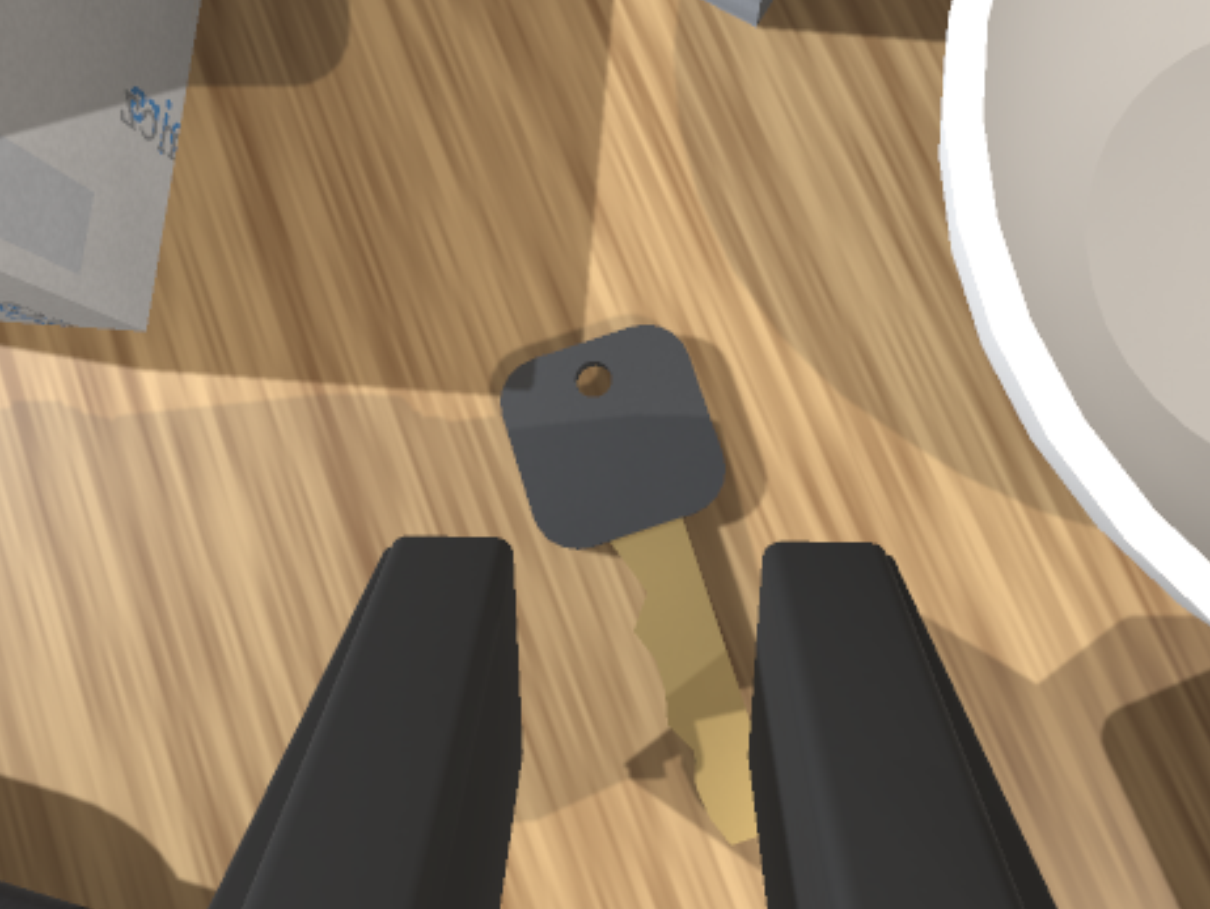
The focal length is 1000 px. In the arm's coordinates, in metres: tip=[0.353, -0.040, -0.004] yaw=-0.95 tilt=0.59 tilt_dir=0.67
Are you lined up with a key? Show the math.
Key: pixel (637, 506)
Going straight down, the gripper lands at: (641, 640)
Offset right in the image ≈ 0.000 m
Offset up in the image ≈ 0.014 m
Image right, in the arm's axes = (cos(yaw), sin(yaw)) = (cos(-0.95), sin(-0.95)) = (0.582, -0.813)
Image up, in the arm's axes = (-sin(yaw), cos(yaw)) = (0.813, 0.582)
Move = offset right × image right + offset up × image up = 0.000 × (0.582, -0.813) + 0.014 × (0.813, 0.582) = (0.011, 0.008) m
Goal = tip + move = (0.353, -0.040) + (0.011, 0.008) = (0.364, -0.032) m
Length of the move = √(0.011² + 0.008²) = 0.014 m
Lined up (within 0.02 m)? 0.014 < 0.02, so yes
